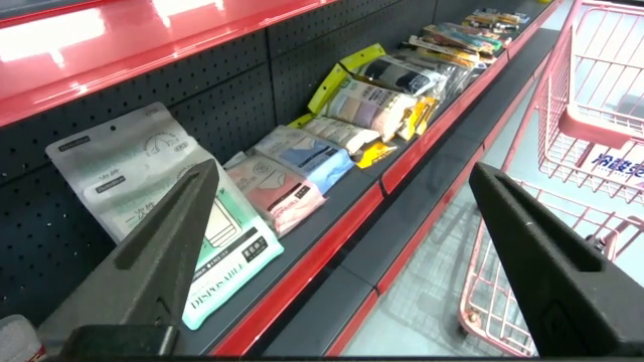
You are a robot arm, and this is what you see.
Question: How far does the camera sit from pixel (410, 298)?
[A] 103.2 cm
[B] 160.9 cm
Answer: [A]

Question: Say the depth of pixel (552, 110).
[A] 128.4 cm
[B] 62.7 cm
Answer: [B]

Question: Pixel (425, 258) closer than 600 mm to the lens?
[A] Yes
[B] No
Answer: [B]

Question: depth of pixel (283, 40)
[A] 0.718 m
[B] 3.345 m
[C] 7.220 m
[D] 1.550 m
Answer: [A]

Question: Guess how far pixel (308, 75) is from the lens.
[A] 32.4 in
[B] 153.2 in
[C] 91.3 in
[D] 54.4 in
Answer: [A]

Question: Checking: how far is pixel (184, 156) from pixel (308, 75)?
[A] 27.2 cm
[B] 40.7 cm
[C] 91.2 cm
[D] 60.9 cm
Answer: [B]

